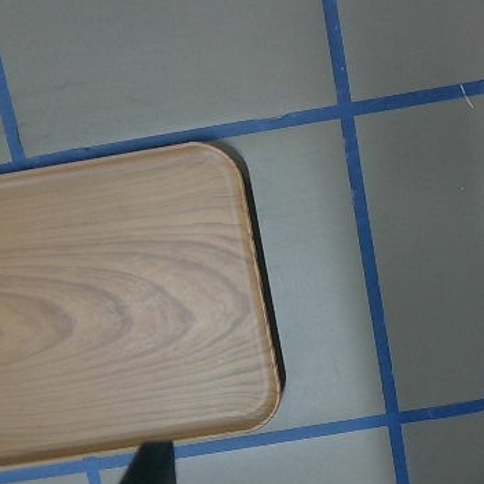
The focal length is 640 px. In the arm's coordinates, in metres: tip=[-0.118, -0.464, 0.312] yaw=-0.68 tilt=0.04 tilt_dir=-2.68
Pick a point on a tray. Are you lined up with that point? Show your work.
Tray: at (69, 310)
Spot straight below the gripper: (340, 241)
Offset right in the picture ≈ -0.205 m
Offset up in the picture ≈ -0.050 m
Picture right, in the arm's axes = (cos(yaw), sin(yaw)) = (cos(-0.68), sin(-0.68)) = (0.778, -0.629)
Picture up, in the arm's axes = (-sin(yaw), cos(yaw)) = (0.629, 0.778)
Move = offset right * picture right + offset up * picture up = -0.205 * (0.778, -0.629) + (-0.050) * (0.629, 0.778) = (-0.191, 0.090) m
Goal = tip + move = (-0.118, -0.464) + (-0.191, 0.090) = (-0.309, -0.374) m
Length of the move = sqrt((-0.191)^2 + 0.090^2) = 0.211 m
Lined up (within 0.02 m)? 0.211 >= 0.02, so no
